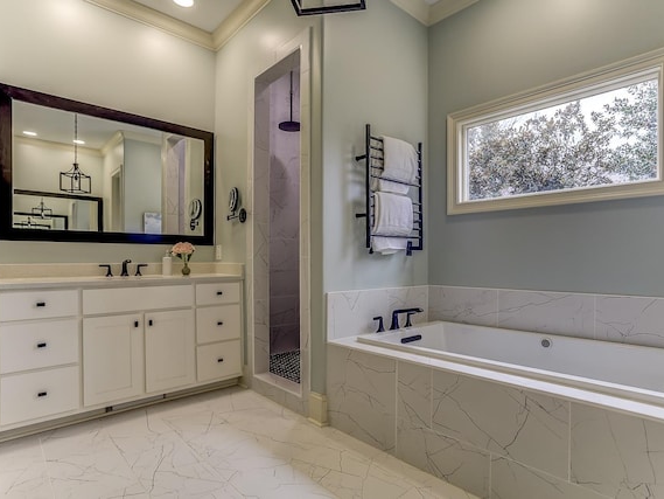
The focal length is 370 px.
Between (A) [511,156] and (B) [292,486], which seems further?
(A) [511,156]

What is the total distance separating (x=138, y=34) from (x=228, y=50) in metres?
0.68

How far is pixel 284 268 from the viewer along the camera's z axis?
12.8 ft

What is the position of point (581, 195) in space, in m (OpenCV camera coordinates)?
(1.50, -0.32, 2.21)

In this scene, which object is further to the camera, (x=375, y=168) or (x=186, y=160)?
(x=186, y=160)

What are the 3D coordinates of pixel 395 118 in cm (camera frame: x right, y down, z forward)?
(47, -97, 277)

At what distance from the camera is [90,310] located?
2315 millimetres

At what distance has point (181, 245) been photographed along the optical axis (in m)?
2.99

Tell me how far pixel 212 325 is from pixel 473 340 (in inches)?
75.4

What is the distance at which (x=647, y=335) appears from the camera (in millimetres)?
1987

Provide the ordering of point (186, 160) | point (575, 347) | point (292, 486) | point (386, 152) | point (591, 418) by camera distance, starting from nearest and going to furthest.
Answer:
point (591, 418)
point (292, 486)
point (575, 347)
point (386, 152)
point (186, 160)

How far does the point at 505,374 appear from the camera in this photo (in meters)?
1.64

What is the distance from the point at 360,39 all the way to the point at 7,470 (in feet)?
10.2

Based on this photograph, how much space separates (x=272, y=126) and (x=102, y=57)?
1.51m

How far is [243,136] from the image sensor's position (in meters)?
3.06

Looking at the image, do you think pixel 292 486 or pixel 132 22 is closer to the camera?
pixel 292 486

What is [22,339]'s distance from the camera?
209 cm

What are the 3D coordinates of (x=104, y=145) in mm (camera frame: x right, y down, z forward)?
(-1663, -760, 2779)

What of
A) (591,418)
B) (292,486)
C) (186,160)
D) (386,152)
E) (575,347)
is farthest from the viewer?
(186,160)

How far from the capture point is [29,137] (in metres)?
2.49

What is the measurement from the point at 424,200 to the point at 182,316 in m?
2.04

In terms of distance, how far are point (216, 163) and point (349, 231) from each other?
1.58 m

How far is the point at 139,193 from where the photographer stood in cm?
291
